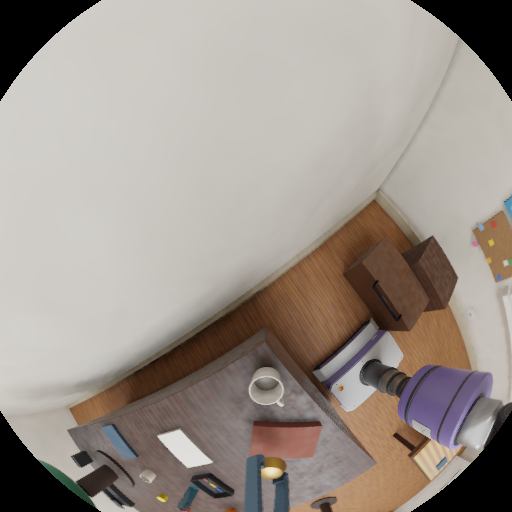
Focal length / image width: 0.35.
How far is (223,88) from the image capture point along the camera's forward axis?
14.4cm

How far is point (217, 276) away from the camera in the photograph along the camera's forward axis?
0.637 meters

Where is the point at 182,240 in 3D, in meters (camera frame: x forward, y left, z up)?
(0.345, 0.150, 0.032)

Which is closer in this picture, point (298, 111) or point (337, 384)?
point (298, 111)

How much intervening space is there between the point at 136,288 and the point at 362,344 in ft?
4.416

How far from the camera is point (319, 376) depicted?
39.23 inches

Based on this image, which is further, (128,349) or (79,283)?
(128,349)

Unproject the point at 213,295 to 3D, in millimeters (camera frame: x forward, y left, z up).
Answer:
(799, 195, -181)

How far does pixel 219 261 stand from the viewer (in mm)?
544

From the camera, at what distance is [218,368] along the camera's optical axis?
1.766 ft

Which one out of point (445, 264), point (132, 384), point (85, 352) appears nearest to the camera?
point (85, 352)

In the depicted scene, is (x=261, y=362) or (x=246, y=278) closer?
(x=261, y=362)

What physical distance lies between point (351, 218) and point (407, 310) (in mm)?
915

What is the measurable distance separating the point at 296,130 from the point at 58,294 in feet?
1.782

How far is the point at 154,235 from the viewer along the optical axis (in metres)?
0.279

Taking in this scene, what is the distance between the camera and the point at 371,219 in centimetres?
146.0

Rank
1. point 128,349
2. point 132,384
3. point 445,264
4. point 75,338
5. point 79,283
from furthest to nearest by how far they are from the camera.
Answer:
1. point 132,384
2. point 445,264
3. point 128,349
4. point 75,338
5. point 79,283

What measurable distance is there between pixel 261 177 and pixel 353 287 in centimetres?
126.3

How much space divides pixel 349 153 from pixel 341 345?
1.254 m

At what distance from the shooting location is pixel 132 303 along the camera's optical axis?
39.1 cm

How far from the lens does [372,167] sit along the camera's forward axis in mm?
757

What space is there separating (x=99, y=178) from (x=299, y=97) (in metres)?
0.310

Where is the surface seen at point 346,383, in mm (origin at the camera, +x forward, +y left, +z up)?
(849, -579, -816)
